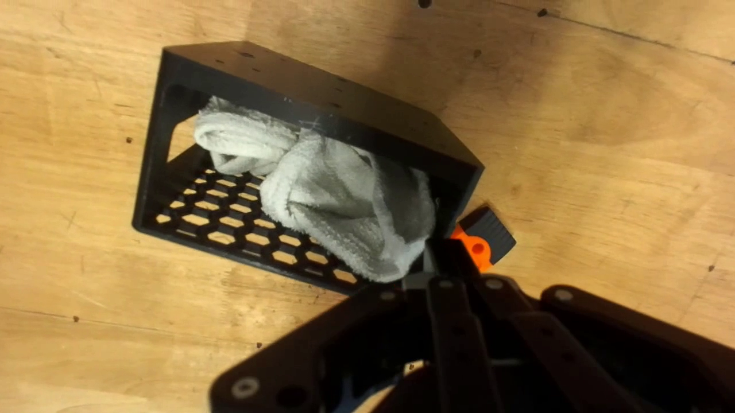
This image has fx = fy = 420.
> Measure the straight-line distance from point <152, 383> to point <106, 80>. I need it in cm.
roughly 27.0 cm
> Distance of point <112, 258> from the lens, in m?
roughly 0.338 m
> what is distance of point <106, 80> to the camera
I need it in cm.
roughly 28.5 cm
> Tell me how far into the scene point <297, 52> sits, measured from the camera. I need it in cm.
roughly 28.1 cm
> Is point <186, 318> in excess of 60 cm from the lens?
nope
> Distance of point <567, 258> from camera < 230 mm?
nope
